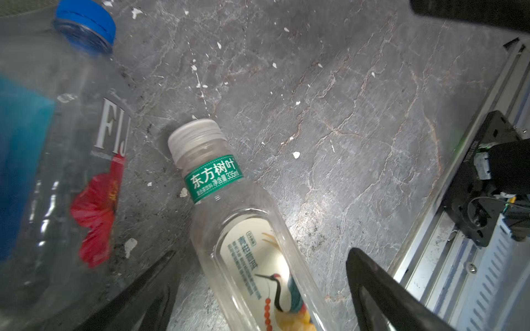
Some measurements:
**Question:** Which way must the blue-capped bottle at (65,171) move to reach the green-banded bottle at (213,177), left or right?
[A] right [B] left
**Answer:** A

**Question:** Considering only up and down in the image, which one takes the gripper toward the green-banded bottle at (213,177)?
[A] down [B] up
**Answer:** B

